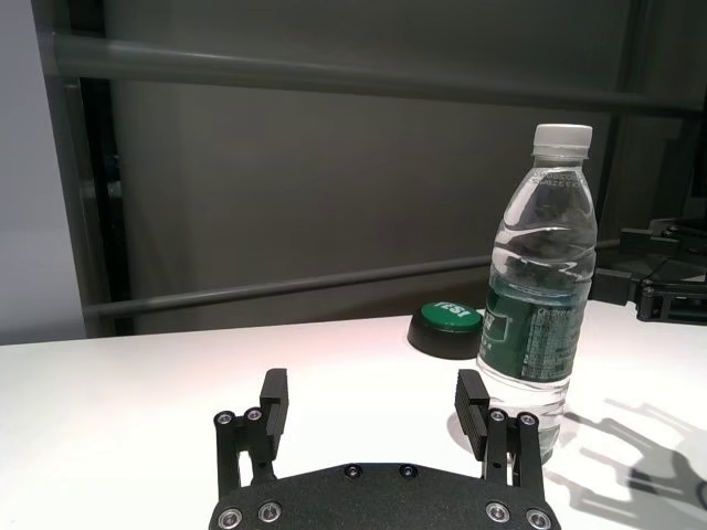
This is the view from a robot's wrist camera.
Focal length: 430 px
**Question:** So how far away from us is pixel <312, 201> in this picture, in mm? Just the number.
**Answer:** 939

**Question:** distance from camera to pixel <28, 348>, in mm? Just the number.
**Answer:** 436

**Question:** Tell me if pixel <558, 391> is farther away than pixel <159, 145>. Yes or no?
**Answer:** No.

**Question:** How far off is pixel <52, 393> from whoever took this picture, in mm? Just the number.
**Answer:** 362

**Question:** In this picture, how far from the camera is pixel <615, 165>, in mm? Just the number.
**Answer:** 1243

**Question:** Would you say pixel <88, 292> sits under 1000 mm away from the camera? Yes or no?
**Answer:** Yes.

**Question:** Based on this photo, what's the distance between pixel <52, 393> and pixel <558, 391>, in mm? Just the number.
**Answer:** 395

